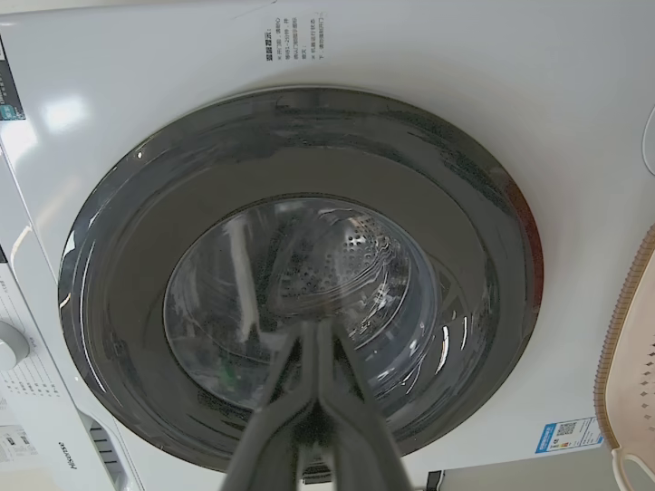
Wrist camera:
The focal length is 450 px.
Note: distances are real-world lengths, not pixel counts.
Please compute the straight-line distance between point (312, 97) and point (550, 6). Somewhere around 21.2 centimeters.
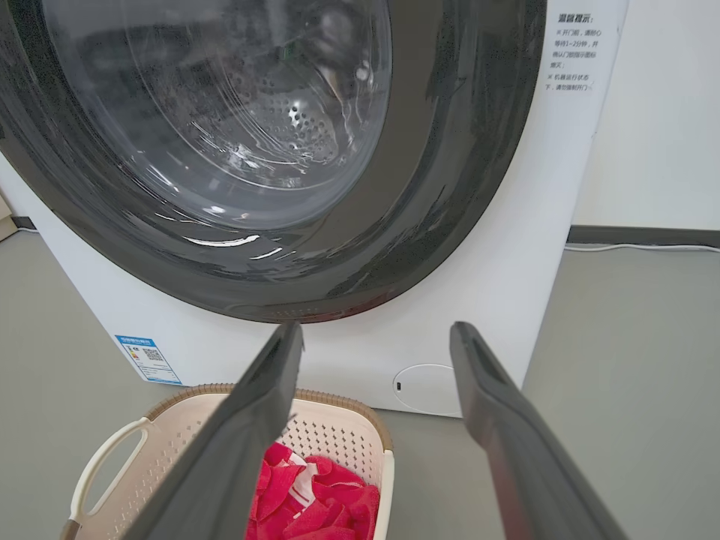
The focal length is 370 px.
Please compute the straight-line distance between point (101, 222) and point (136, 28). Somewhere around 19.9 centimeters.
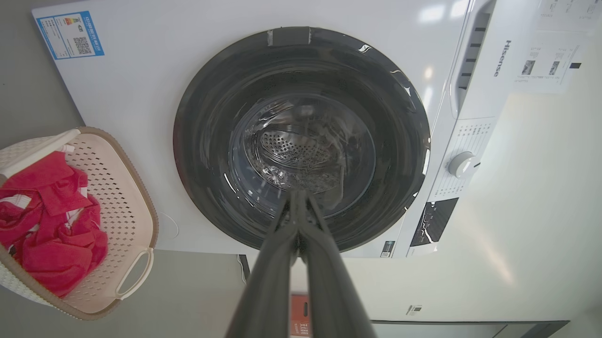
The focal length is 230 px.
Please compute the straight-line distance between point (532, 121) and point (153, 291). Somewhere around 119.1 centimeters.
